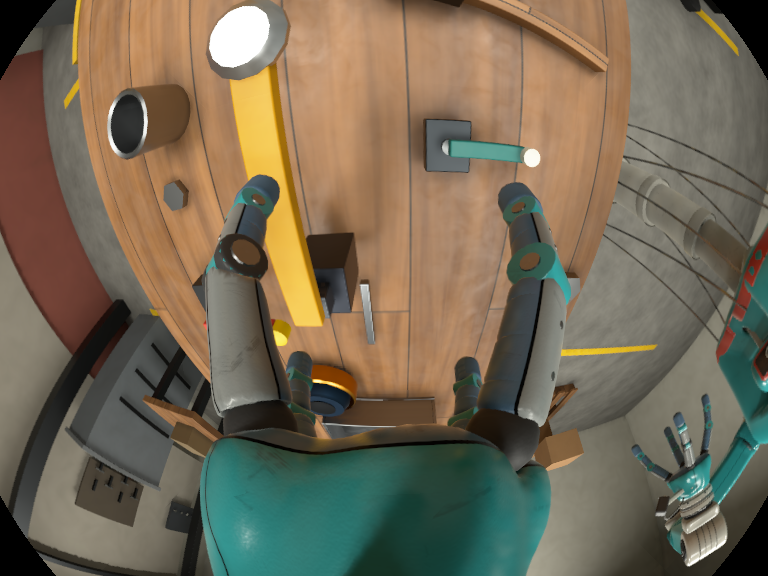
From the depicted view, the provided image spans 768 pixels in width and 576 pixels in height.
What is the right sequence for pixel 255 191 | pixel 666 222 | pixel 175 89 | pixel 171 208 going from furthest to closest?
pixel 666 222
pixel 171 208
pixel 175 89
pixel 255 191

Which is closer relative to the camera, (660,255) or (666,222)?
(666,222)

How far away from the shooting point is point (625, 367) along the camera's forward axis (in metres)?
2.176

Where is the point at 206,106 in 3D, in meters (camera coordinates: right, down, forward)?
(-0.237, -0.243, 0.235)

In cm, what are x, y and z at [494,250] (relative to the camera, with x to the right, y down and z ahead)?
(16.4, -5.6, 36.4)

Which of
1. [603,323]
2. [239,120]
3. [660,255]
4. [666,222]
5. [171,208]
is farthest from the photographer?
[603,323]

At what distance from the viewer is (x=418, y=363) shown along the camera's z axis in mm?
535

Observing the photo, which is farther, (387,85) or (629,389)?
(629,389)

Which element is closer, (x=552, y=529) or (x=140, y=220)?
(x=140, y=220)

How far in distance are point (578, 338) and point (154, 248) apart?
260.4 centimetres

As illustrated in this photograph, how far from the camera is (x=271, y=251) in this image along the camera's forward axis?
0.180 metres

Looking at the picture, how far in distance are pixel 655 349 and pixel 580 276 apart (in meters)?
3.598

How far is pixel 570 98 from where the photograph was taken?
0.215 meters

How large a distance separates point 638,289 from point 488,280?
221.1 centimetres

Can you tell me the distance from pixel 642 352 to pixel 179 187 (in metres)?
3.951

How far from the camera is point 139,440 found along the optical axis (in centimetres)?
126.2

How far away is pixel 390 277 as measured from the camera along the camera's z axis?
40.2cm

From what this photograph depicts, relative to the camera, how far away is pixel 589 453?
310.9 cm

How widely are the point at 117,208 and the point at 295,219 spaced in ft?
1.660

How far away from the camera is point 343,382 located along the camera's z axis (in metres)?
0.525

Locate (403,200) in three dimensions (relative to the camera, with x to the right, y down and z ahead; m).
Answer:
(0.025, -0.113, 0.326)

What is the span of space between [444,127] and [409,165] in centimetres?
7.2

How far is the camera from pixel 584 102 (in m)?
0.213
